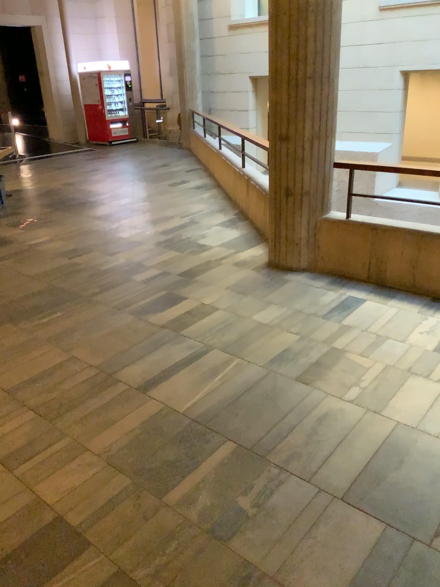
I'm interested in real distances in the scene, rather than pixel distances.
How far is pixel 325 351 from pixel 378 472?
1014 mm

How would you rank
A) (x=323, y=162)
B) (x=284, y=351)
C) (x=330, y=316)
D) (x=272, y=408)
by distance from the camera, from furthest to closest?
(x=323, y=162), (x=330, y=316), (x=284, y=351), (x=272, y=408)

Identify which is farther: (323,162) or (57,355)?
(323,162)

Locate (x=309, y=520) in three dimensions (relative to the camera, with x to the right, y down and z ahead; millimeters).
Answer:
(348, 899, 1874)

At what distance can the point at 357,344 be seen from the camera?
307 cm

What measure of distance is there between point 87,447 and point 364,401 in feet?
4.63

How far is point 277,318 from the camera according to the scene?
3.44m

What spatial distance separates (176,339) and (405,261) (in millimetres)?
1858

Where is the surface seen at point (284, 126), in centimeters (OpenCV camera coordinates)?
(50, -124, 376)

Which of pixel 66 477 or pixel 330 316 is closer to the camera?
pixel 66 477

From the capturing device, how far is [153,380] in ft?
9.18

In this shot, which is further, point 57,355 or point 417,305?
point 417,305

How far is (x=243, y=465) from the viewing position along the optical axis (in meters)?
2.16

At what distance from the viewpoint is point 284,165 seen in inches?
152

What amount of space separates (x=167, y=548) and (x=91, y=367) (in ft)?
4.58

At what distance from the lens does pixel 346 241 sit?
4016mm

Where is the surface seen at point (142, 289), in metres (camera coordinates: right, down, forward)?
(-0.64, 0.02, 4.02)

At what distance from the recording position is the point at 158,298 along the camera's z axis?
12.6ft

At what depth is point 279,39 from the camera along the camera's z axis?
140 inches

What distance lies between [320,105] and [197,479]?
2.99m

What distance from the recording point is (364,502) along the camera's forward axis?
1946 mm

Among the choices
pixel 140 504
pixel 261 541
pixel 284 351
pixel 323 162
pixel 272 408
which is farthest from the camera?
pixel 323 162

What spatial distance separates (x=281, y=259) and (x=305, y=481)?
2.39 meters
